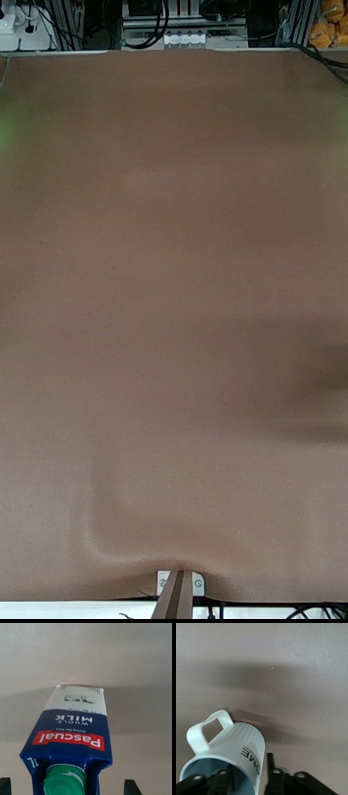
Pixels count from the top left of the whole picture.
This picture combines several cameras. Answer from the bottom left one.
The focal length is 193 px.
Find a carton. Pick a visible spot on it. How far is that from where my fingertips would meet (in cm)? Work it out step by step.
Where the fingertips would meet: at (67, 789), depth ≈ 16.4 cm
Carton: at (73, 730), depth ≈ 16.0 cm
Ahead = object depth - fingertip depth = 16.0 - 16.4 = -0.4 cm
Right of the fingertips ≈ 0.5 cm
Down from the fingertips ≈ -5.1 cm
Distance = √(ahead² + right² + down²) = √((-0.4)² + 0.5² + (-5.1)²) = 5.1 cm
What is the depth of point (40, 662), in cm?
28.6
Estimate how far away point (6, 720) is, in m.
0.329
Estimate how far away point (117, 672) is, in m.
0.288
